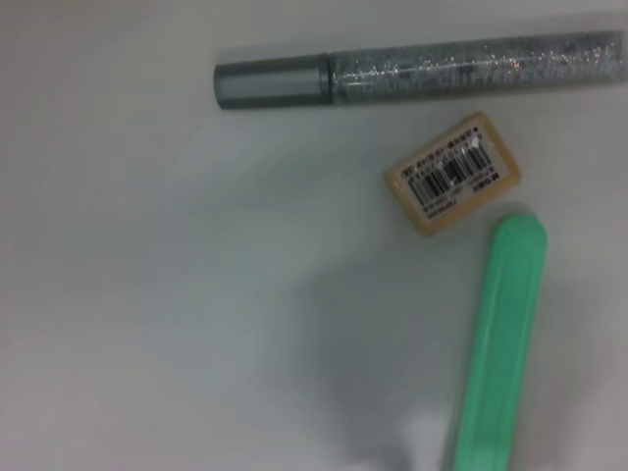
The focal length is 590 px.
The camera is separated from the beige eraser at (x=452, y=174) by sixteen centimetres.
Along the camera's viewing axis, the green glue at (x=501, y=333) is seventeen centimetres out.
The depth of point (x=93, y=49) is eighteen centimetres.
The grey art knife at (x=423, y=70) sits sixteen centimetres from the camera.
